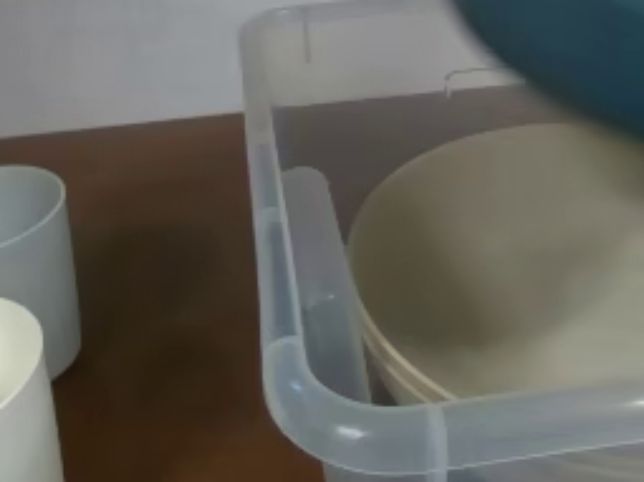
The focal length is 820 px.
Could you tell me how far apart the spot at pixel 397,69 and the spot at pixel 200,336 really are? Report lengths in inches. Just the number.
6.2
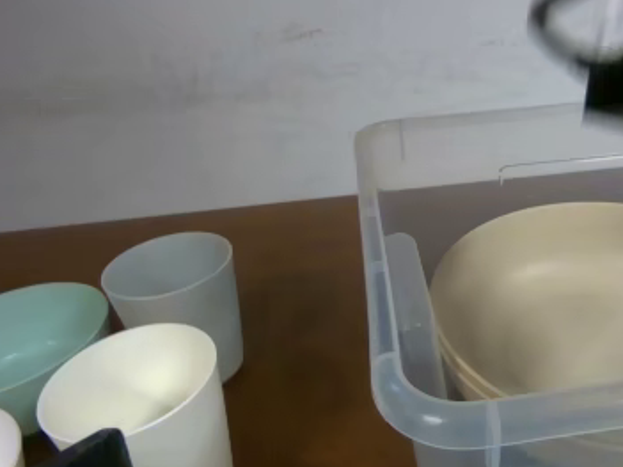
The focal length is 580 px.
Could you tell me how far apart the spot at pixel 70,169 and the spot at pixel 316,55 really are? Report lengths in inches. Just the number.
10.9
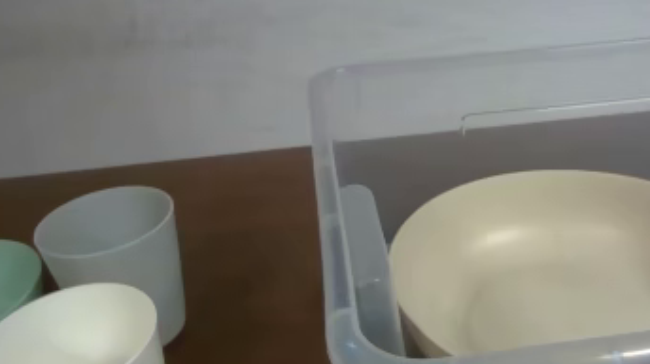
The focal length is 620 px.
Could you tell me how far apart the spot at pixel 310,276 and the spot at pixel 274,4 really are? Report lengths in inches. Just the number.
10.5
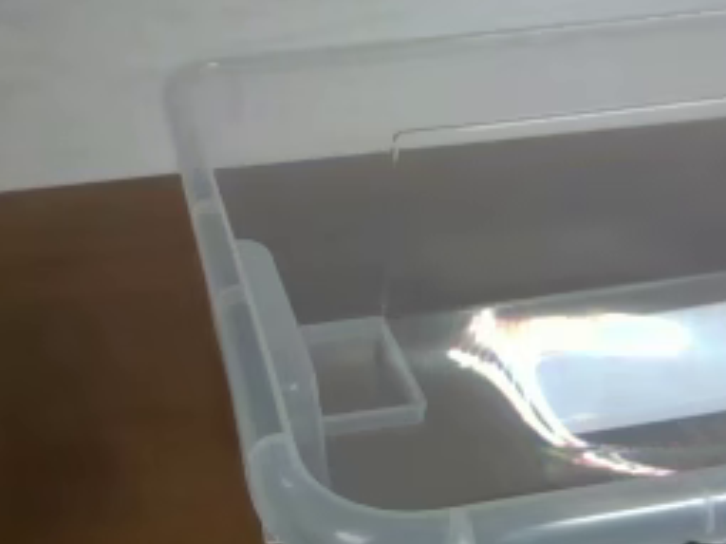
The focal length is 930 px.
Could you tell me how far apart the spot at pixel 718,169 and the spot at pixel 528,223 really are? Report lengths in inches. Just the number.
3.6
